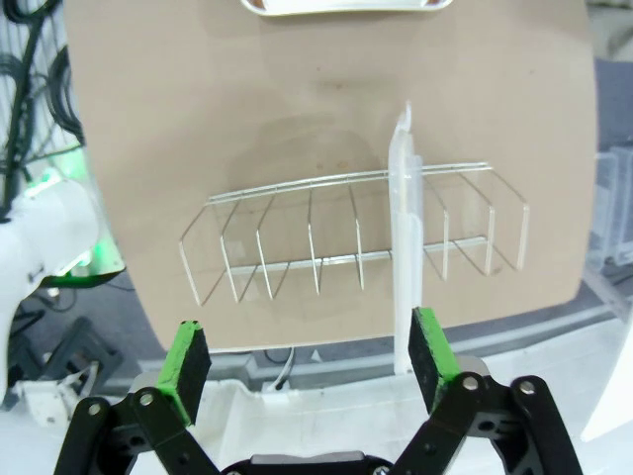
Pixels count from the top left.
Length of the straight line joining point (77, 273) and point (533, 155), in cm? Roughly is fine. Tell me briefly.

About 72cm apart.

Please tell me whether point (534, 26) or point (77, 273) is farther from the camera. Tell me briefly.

Point (77, 273).

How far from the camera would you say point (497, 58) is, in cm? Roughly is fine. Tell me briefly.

Maybe 30cm.

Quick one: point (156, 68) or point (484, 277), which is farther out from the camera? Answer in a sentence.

Point (484, 277) is more distant.

